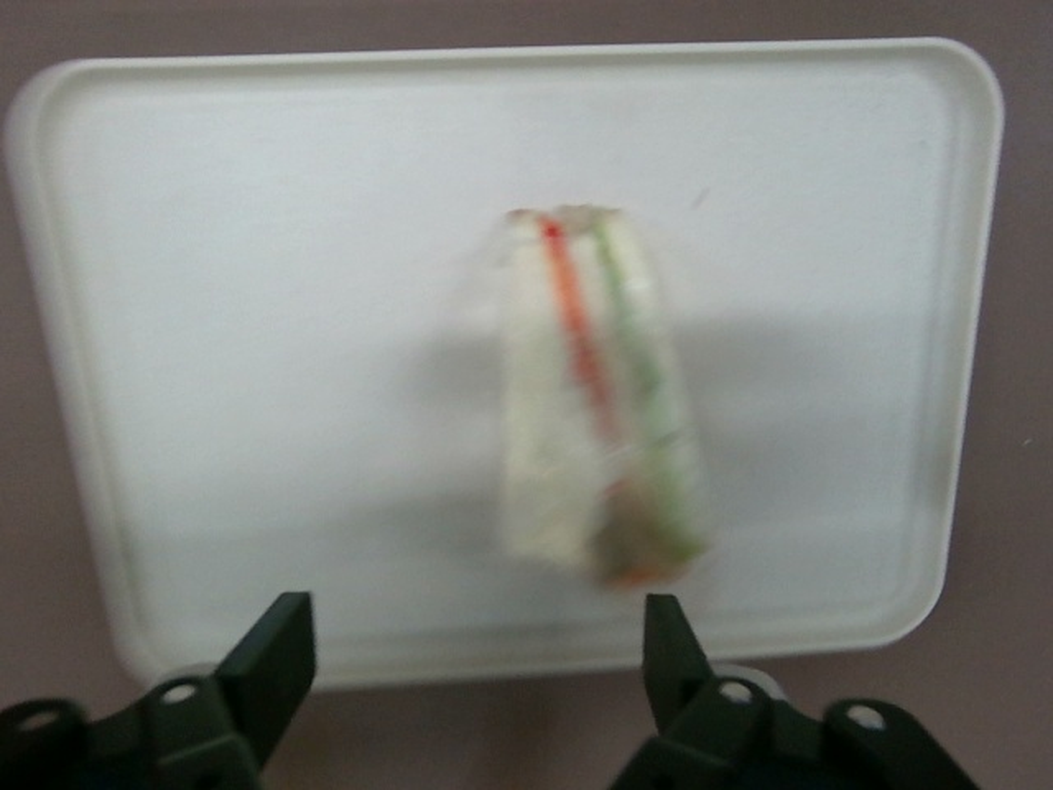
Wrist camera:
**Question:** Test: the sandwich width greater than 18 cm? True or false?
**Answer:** False.

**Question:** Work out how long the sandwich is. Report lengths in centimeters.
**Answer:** Approx. 16.7 cm.

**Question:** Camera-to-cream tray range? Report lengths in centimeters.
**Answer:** Approx. 26.3 cm.

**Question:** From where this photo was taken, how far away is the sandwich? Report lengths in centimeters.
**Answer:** Approx. 27.6 cm.

